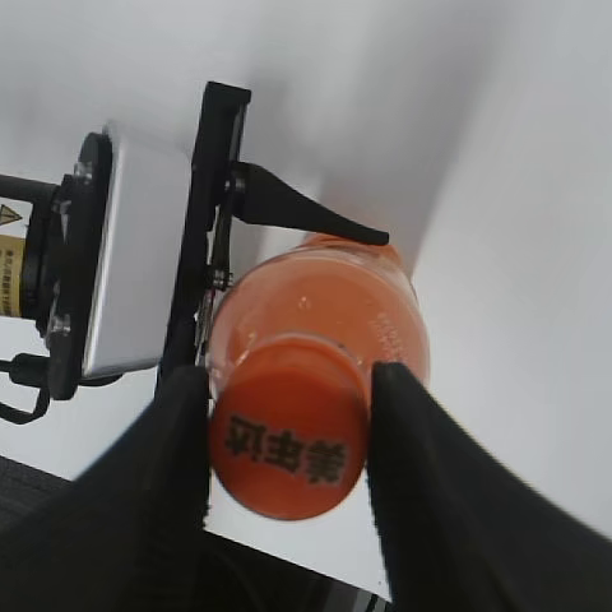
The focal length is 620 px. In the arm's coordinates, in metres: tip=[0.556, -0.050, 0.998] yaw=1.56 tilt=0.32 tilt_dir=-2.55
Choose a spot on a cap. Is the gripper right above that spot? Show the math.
Cap: at (288, 441)
Going straight down, the gripper lands at: (292, 413)
Error right in the image ≈ 0.001 m
Error up in the image ≈ -0.001 m
Image right, in the arm's axes = (cos(yaw), sin(yaw)) = (cos(1.56), sin(1.56)) = (0.011, 1.000)
Image up, in the arm's axes = (-sin(yaw), cos(yaw)) = (-1.000, 0.011)
Move = error right × image right + error up × image up = 0.001 × (0.011, 1.000) + (-0.001) × (-1.000, 0.011) = (0.001, 0.001) m
New position = tip + move = (0.556, -0.050) + (0.001, 0.001) = (0.557, -0.049) m
Distance to move = √(0.001² + 0.001²) = 0.001 m
Lined up (within 0.02 m)? 0.001 < 0.02, so yes
